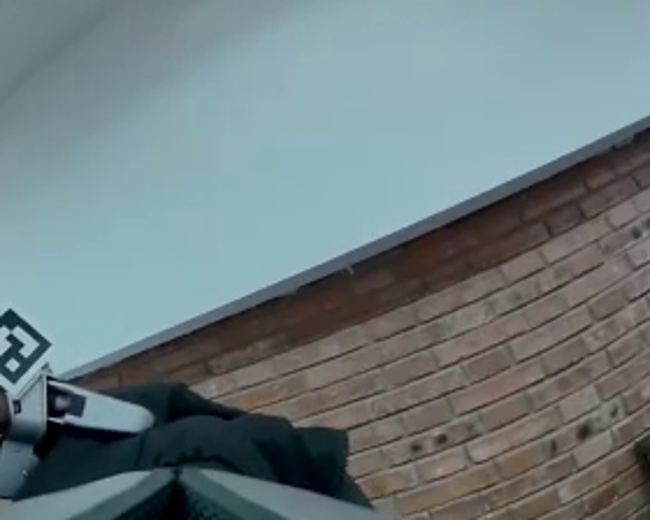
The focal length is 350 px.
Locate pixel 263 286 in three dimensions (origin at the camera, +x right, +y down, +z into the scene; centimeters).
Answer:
(-14.2, 6.3, 82.7)

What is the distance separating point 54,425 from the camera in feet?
0.682

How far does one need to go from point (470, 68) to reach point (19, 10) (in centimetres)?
186.6

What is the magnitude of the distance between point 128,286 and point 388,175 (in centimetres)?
74.5

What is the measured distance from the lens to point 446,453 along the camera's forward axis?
77.4 cm

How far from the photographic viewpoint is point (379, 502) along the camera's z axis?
2.450ft

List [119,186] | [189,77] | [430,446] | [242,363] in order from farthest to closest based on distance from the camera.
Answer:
[189,77] > [119,186] > [242,363] > [430,446]

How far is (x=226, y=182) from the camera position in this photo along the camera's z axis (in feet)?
3.056

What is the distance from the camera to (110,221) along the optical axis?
3.108ft

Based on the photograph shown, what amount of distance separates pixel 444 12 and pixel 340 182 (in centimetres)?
67.8

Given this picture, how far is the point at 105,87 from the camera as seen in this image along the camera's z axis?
1158 mm

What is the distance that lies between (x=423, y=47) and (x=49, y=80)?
1.629m

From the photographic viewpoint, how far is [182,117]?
103.1 cm

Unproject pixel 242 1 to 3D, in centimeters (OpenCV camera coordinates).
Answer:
(-23.7, -99.2, 117.9)

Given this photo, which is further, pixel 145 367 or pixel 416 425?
pixel 145 367

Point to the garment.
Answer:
(247, 442)

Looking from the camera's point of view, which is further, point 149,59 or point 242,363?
point 149,59

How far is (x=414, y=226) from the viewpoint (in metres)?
0.845
